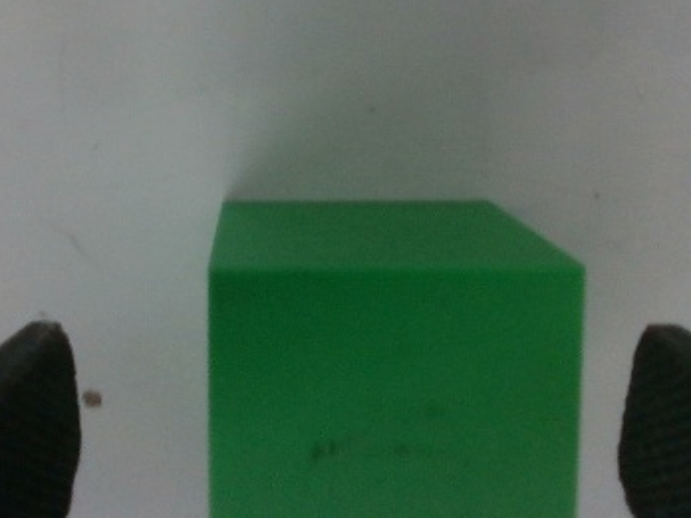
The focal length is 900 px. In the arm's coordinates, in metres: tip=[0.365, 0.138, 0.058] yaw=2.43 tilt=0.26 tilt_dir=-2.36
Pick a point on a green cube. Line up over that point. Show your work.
Green cube: pixel (400, 306)
Spot straight below the gripper: (349, 391)
Error right in the image ≈ 0.007 m
Error up in the image ≈ 0.012 m
Image right, in the arm's axes = (cos(yaw), sin(yaw)) = (cos(2.43), sin(2.43)) = (-0.757, 0.653)
Image up, in the arm's axes = (-sin(yaw), cos(yaw)) = (-0.653, -0.757)
Move = error right × image right + error up × image up = 0.007 × (-0.757, 0.653) + 0.012 × (-0.653, -0.757) = (-0.013, -0.005) m
Goal = tip + move = (0.365, 0.138) + (-0.013, -0.005) = (0.352, 0.133) m
Distance to move = √((-0.013)² + (-0.005)²) = 0.014 m
Already lined up (within 0.02 m)? 0.014 < 0.02, so yes
